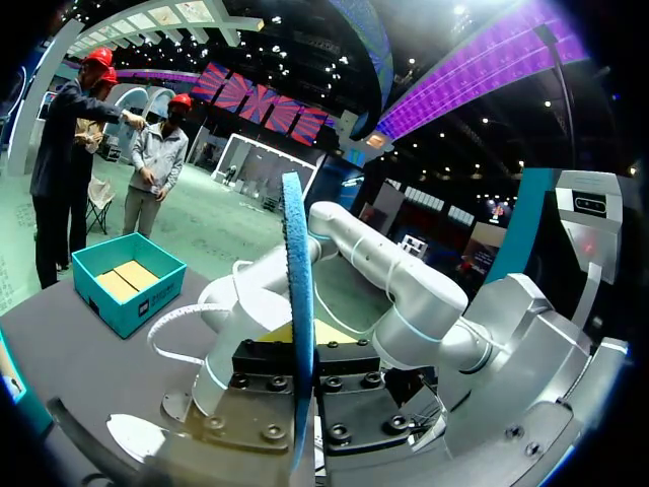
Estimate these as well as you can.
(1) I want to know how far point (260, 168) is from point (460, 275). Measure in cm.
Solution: 654.1 centimetres.
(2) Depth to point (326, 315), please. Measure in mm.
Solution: 2771 millimetres.
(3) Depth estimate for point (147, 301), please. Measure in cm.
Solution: 49.1 centimetres.
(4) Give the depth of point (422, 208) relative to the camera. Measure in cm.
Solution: 577.8 centimetres.
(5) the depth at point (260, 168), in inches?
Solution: 254.8 inches.
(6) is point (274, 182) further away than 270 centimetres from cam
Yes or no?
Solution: Yes.
